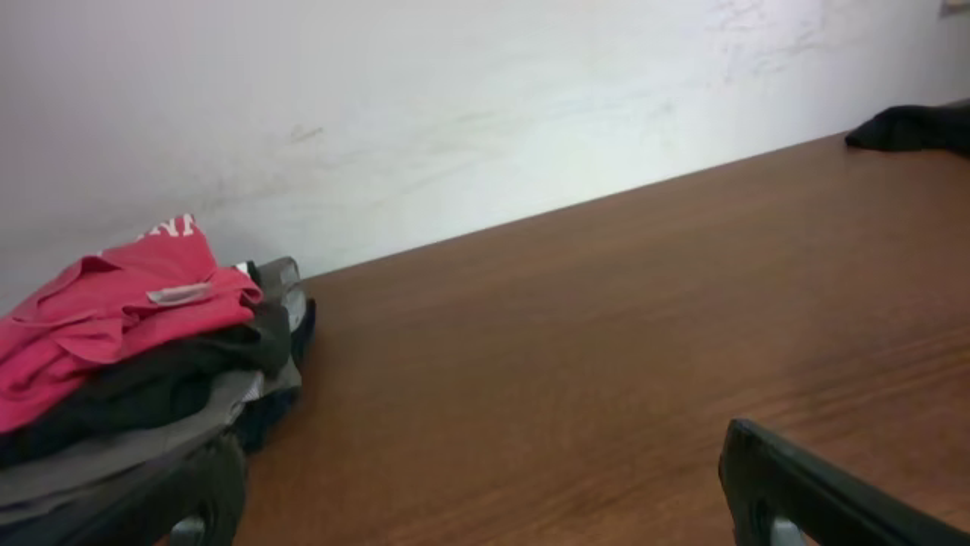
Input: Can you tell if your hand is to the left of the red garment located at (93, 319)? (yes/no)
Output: no
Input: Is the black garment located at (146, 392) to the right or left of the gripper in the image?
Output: left
